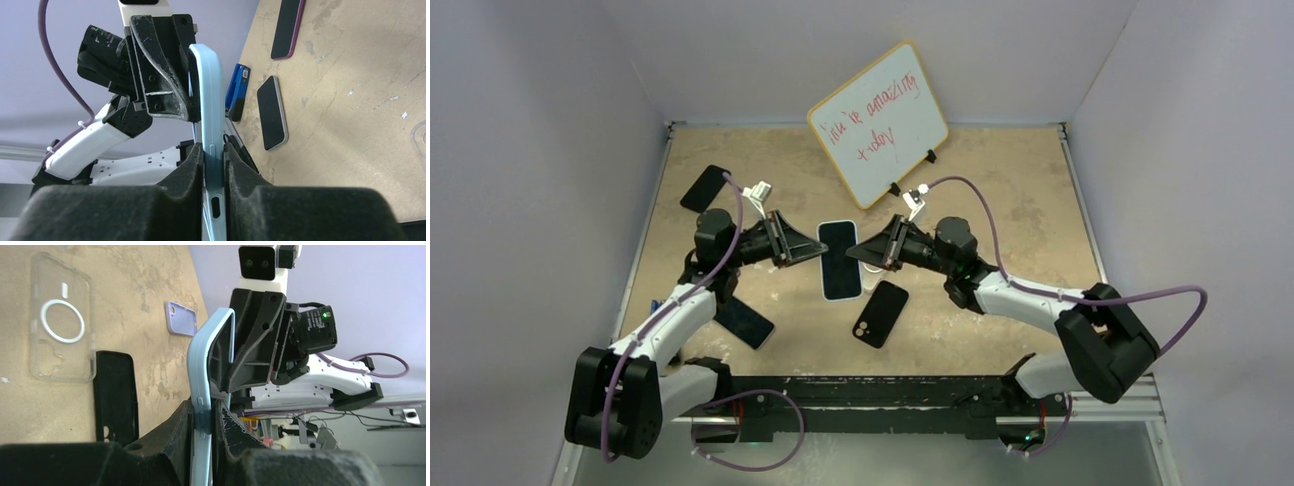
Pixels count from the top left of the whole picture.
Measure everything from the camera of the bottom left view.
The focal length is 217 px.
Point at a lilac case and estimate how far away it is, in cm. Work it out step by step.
Location: (182, 318)
Endpoints: (180, 304), (182, 335)
Size in the image = sqrt((182 - 180)^2 + (335 - 304)^2) = 31 px
Actual size ≈ 8.2 cm
Distance from the camera = focal length * actual size / size in the image = 217 * 8.2 / 31 = 57.4 cm
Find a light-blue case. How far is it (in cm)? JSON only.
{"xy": [197, 371], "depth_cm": 11.6}
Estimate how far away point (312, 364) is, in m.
0.394
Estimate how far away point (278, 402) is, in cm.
54.2
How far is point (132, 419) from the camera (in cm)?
35.6
